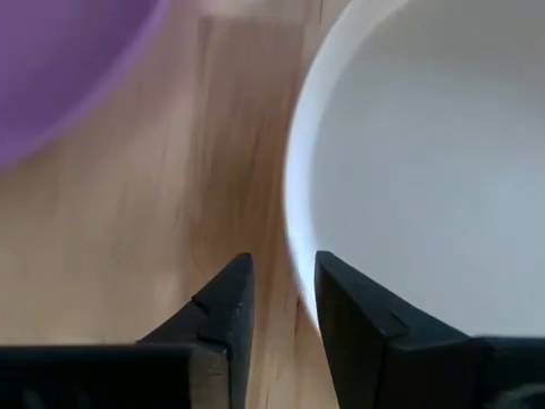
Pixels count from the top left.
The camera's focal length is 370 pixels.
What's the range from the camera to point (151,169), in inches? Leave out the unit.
5.1
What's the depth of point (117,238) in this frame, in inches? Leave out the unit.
5.1
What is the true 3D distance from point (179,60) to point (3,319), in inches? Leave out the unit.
4.5
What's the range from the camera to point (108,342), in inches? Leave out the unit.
5.2
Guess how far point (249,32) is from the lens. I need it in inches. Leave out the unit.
5.2
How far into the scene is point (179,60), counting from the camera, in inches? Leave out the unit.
5.1
